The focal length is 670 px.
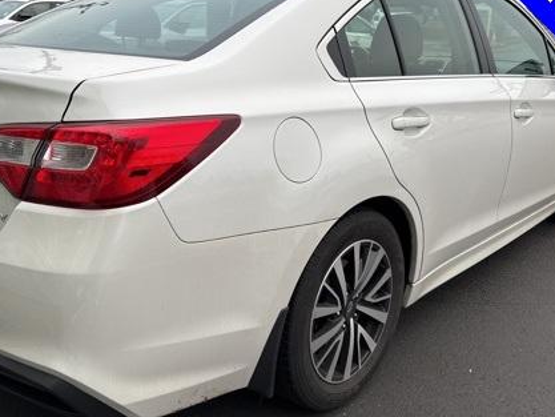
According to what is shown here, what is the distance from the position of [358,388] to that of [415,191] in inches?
31.9

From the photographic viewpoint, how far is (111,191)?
174 centimetres

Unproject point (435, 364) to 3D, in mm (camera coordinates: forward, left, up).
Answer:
(3021, -688, -679)

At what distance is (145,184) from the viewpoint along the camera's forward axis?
1775 mm

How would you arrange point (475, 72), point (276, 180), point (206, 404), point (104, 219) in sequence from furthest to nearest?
point (475, 72) > point (206, 404) > point (276, 180) > point (104, 219)

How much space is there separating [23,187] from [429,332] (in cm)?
218

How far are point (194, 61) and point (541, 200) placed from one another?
2.69m

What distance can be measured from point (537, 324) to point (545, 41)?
1715mm

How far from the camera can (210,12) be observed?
2.51 meters

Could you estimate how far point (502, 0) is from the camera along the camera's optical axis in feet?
12.3

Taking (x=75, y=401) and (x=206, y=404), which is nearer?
(x=75, y=401)

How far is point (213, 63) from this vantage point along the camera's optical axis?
2040mm

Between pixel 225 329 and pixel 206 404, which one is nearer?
pixel 225 329

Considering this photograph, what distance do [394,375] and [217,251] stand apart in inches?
52.4

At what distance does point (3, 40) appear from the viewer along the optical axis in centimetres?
279

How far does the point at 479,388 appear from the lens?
9.34ft

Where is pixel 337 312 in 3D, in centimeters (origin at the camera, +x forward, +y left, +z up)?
(254, -22, -38)

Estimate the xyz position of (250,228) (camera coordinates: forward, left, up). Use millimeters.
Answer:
(1995, 80, -59)

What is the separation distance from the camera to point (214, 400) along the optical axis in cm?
266

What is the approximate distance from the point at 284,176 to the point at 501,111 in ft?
5.33

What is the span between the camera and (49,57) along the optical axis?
2.19 meters

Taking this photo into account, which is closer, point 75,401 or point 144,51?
point 75,401

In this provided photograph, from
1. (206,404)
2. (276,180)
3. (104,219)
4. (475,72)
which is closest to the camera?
(104,219)
